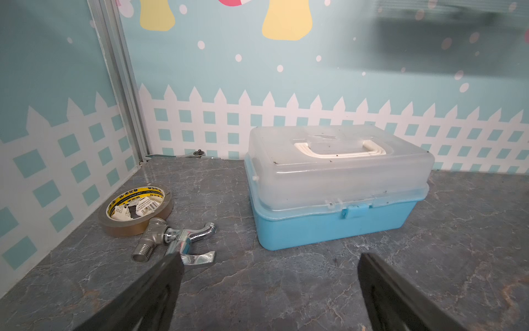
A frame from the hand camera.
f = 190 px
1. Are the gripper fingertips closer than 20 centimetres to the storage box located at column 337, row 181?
yes
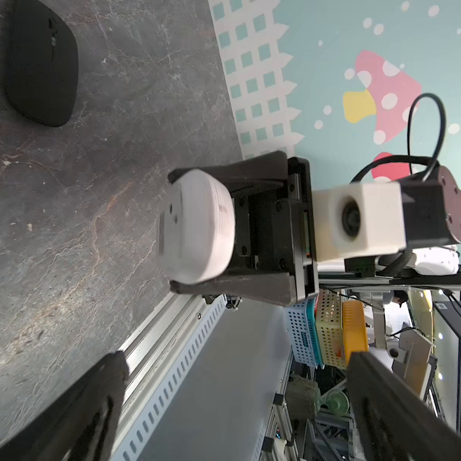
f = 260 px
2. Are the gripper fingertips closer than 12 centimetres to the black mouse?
no
